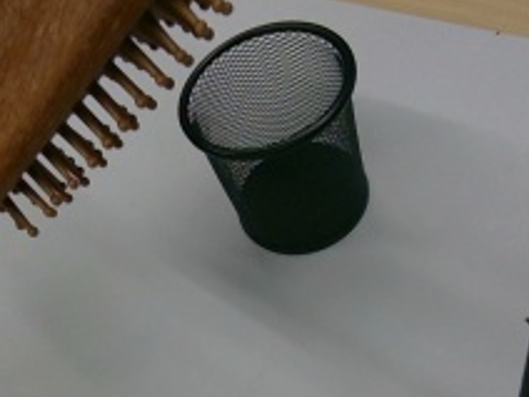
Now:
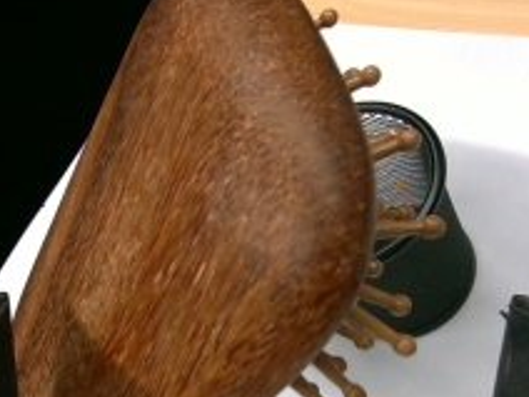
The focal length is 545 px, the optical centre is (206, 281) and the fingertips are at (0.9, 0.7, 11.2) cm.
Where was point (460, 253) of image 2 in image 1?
[358, 177]
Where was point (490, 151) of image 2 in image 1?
[394, 104]
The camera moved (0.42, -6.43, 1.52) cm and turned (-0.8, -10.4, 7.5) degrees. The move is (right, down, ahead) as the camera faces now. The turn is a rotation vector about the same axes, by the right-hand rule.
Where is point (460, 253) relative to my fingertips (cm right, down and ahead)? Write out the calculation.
In image 1: (358, 177)
Lens distortion: small
With the camera's turn undone = (358, 177) rotated by (0.8, 10.4, -7.5) degrees = (455, 134)
Shift in y = 134 - 253 = -119 px
Pixels from centre = 134 - 281 = -147 px
Depth = (focal length * move down - pixels from centre * move ahead) / shift = (545 * (-6.43) - (-147) * 1.52) / (-119) = (-3504.35 - (-223.44)) / (-119) = -3280.91 / (-119) = 27.6 cm
Right of the camera = (x - centre x) * depth / focal length = (460 - 206) * 27.6 / 545 = 12.9 cm
Down from the camera = (y - centre y) * depth / focal length = (253 - 281) * 27.6 / 545 = -1.4 cm
From the fingertips = (right, down, depth) - fingertips = (12.9, -1.4, 27.6) - (0.9, 0.7, 11.2) = (12.0, -2.1, 16.4) cm
Would closing now pinch that exact spot? no
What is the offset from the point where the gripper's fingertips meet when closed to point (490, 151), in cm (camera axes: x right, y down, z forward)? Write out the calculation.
In image 1: (394, 104)
Lens distortion: small
With the camera's turn undone = (394, 104) rotated by (0.8, 10.4, -7.5) degrees = (486, 49)
Shift in y = 49 - 151 = -102 px
Pixels from centre = 49 - 281 = -232 px
Depth = (focal length * move down - pixels from centre * move ahead) / shift = (545 * (-6.43) - (-232) * 1.52) / (-102) = (-3504.35 - (-352.64)) / (-102) = -3151.71 / (-102) = 30.9 cm
Right of the camera ~ 16.3 cm
Down from the camera ~ -7.4 cm
From the fingertips = (right, down, depth) - fingertips = (16.3, -7.4, 30.9) - (0.9, 0.7, 11.2) = (15.4, -8.1, 19.7) cm
Would closing now pinch that exact spot? no
